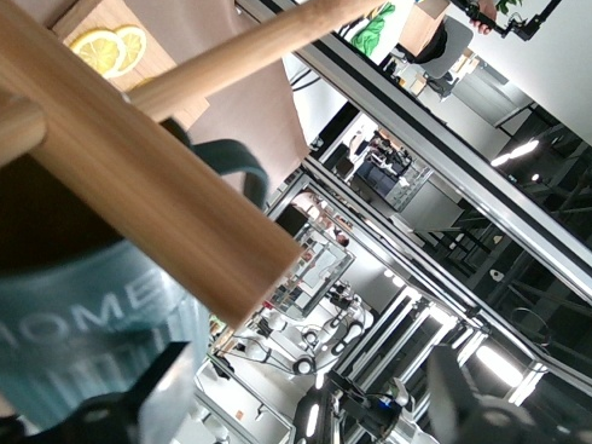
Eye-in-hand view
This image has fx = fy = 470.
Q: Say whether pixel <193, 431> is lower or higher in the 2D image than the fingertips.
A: lower
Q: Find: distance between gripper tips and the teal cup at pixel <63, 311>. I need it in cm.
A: 8.4 cm
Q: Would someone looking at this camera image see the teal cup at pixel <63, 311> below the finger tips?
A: no
